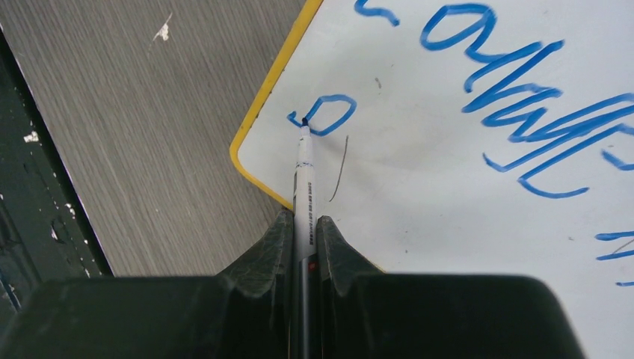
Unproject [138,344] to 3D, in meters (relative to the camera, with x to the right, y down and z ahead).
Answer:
(-0.017, 0.015, 0.031)

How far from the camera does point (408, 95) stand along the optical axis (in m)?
0.14

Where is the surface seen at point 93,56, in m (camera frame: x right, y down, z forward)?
(-0.155, -0.090, 0.226)

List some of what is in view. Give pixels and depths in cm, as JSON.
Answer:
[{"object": "white marker", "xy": [303, 168], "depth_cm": 14.9}]

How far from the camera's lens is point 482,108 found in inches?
5.23

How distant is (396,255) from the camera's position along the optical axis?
224 millimetres

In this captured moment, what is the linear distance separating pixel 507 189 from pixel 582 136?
0.125ft

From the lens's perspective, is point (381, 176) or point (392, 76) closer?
point (392, 76)

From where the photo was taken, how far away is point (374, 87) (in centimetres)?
14.5

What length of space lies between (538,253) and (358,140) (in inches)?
4.55

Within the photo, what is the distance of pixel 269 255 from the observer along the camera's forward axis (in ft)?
0.31

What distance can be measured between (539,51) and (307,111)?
99 millimetres

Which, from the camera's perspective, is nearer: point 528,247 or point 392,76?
point 392,76

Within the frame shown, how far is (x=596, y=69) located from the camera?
10.9 cm

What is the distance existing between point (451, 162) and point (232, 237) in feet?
0.55

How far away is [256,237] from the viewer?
0.25 metres

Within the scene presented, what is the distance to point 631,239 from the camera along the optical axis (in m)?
0.15
